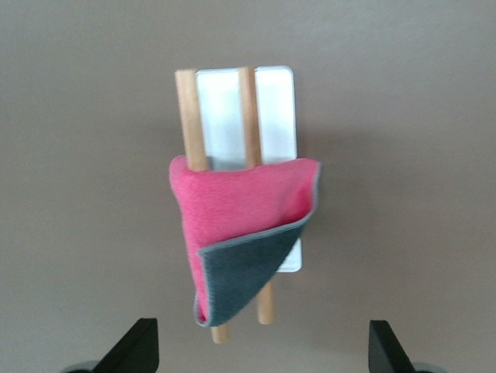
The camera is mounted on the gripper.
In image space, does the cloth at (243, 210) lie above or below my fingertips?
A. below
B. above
B
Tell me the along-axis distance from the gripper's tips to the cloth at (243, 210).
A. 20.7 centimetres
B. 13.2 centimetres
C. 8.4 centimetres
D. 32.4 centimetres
B
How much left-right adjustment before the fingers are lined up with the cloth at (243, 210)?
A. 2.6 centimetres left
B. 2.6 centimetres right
A
